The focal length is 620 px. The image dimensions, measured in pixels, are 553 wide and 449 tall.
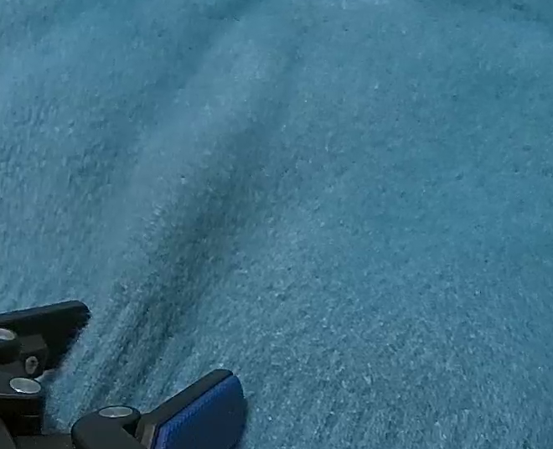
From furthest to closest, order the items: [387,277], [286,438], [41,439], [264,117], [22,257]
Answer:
[264,117] > [22,257] > [387,277] > [286,438] > [41,439]

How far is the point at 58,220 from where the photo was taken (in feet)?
0.697

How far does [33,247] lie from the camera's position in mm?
207

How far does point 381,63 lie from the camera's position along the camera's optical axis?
24.5 centimetres

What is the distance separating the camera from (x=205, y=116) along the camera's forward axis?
23.4 cm

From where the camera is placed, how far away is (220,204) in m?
0.203

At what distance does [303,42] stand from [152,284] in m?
0.128

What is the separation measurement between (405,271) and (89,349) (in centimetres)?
9.5

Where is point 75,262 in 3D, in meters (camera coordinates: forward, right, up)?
(0.200, -0.067, -0.012)

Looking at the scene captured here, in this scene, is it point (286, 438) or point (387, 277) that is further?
point (387, 277)

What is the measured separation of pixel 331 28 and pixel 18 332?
180 mm

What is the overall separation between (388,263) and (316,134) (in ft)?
0.201

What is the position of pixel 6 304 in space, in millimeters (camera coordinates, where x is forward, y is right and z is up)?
(194, -91, -25)

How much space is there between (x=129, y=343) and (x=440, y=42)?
0.172 m

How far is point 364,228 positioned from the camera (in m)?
0.191

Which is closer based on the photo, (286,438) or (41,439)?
(41,439)

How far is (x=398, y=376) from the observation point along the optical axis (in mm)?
159

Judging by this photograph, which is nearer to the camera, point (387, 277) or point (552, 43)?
point (387, 277)

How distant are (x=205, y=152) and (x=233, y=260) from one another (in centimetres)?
4.9

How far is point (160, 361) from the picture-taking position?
17.2 cm

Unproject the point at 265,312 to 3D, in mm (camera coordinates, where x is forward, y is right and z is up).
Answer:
(177, -4, -25)

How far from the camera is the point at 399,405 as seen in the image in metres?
0.154

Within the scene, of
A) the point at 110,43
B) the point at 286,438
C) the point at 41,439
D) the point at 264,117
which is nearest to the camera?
the point at 41,439
